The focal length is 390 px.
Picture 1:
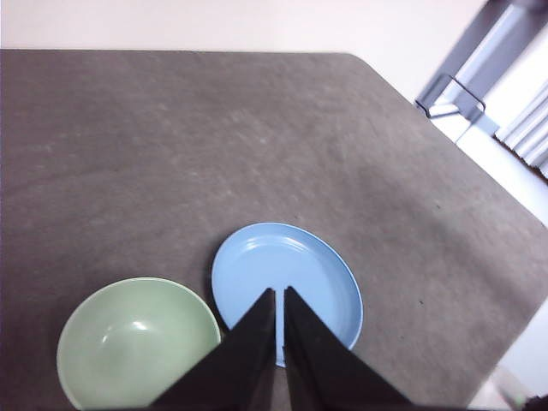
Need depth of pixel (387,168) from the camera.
80.4 cm

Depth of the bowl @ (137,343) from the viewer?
39.6 cm

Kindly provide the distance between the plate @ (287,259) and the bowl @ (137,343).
21.8 cm

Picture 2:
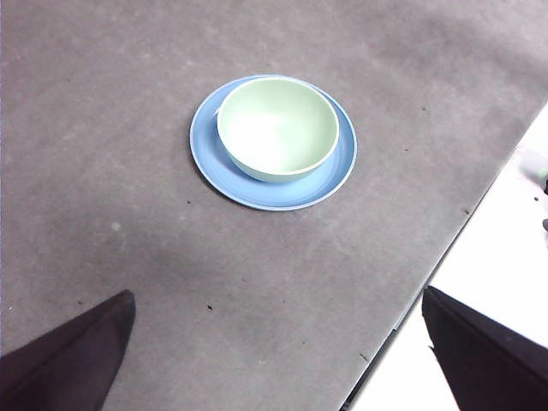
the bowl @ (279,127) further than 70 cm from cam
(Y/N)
N

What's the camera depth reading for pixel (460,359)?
9.9 cm

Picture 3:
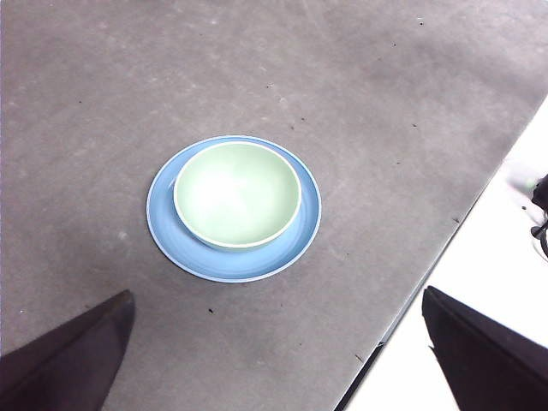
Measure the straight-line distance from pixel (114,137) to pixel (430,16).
60.3 cm

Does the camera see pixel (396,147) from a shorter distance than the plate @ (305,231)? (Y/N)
N

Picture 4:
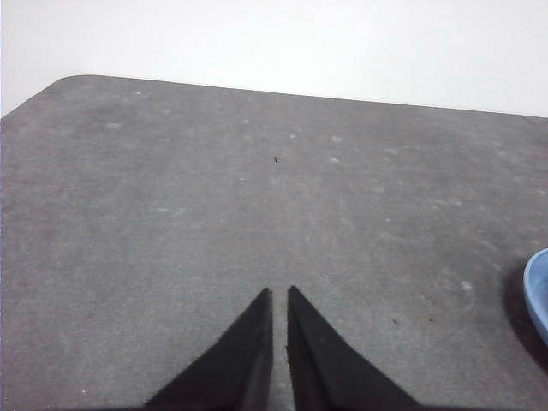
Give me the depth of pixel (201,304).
27.5 cm

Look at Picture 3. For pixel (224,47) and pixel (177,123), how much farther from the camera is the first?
9.3 cm

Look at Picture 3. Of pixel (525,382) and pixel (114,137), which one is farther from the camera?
Pixel (114,137)

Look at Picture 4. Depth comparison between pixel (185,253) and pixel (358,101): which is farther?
Pixel (358,101)

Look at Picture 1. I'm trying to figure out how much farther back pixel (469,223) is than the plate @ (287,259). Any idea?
24.5 cm

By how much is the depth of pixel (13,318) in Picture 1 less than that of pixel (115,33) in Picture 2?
18.7 cm

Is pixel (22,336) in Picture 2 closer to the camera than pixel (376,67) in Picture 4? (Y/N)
Y

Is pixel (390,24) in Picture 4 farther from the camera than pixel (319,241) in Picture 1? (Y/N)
Y

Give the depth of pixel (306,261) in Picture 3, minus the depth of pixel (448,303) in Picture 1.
-15.8 cm

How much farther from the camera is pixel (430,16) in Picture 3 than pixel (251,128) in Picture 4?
17.0 cm

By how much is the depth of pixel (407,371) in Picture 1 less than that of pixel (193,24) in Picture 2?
8.9 cm

